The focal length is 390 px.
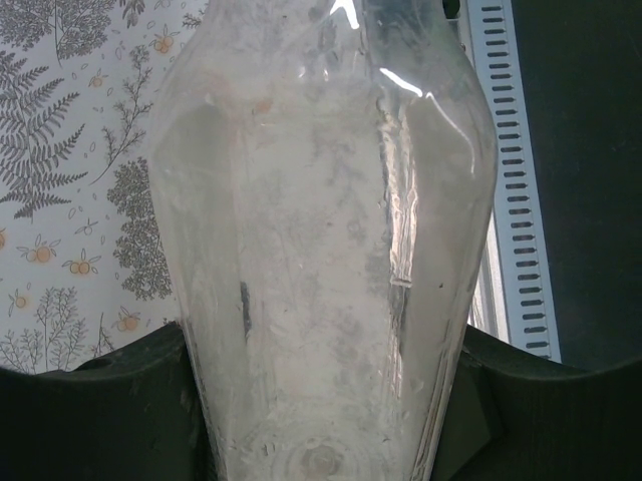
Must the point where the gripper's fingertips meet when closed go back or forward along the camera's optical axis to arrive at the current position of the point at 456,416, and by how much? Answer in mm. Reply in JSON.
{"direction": "back", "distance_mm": 71}

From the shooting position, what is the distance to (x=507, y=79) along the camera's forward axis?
0.345 metres

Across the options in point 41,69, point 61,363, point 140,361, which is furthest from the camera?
point 41,69

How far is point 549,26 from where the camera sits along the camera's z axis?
351 millimetres

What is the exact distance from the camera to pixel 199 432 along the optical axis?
9.0cm

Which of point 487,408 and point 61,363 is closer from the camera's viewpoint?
point 487,408

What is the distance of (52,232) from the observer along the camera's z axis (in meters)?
0.328

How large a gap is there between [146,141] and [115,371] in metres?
0.311

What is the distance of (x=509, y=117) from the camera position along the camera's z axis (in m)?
0.340

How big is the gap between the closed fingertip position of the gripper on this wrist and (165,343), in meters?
0.071

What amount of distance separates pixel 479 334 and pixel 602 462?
0.174 ft

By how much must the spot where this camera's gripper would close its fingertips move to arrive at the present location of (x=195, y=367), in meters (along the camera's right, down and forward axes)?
(-0.029, 0.009, -0.062)

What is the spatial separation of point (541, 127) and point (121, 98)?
368 millimetres

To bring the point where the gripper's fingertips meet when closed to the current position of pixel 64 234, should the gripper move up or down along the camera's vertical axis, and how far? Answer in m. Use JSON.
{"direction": "up", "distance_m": 0.024}

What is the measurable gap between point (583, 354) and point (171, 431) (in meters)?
0.353

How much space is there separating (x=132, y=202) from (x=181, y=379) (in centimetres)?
28.8

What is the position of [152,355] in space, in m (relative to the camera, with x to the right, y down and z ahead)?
(-0.034, 0.024, 0.081)

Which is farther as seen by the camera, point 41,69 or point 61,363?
point 41,69

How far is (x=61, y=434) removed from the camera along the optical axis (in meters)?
0.049

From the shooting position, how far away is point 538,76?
34.6cm

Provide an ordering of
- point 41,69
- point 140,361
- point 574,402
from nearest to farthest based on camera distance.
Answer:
point 574,402, point 140,361, point 41,69

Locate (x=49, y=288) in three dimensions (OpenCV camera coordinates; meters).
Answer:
(-0.222, 0.039, 0.323)

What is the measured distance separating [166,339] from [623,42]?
1.477ft

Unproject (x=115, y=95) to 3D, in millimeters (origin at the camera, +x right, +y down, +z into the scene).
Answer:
(-176, -128, 341)

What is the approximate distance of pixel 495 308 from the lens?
0.324 metres

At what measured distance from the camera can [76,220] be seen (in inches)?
12.97
